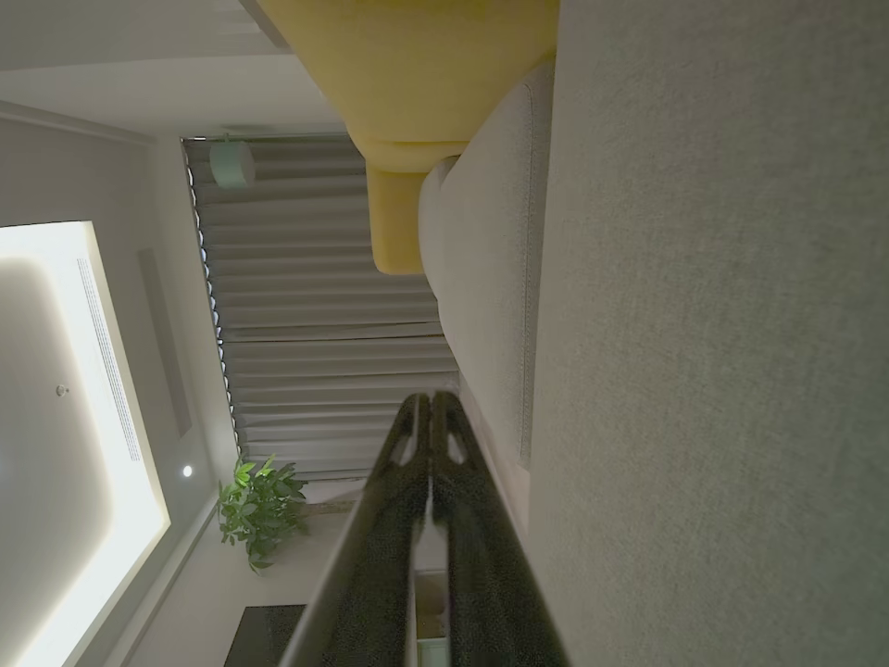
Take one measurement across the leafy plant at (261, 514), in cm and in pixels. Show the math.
Real size ≈ 72.7 cm
Edge pixels: (260, 468), (264, 568)
Size in the image = √((264 − 260)² + (568 − 468)²) = 100 px
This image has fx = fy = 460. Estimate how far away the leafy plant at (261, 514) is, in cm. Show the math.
Depth = focal length × real size / size in the image = 460 × 72.7 / 100 = 334.4 cm
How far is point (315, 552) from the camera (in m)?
3.44
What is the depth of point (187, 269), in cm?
356.6
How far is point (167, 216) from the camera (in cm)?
342.7
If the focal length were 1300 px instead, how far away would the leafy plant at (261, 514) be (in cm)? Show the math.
Depth = focal length × real size / size in the image = 1300 × 72.7 / 100 = 945.1 cm
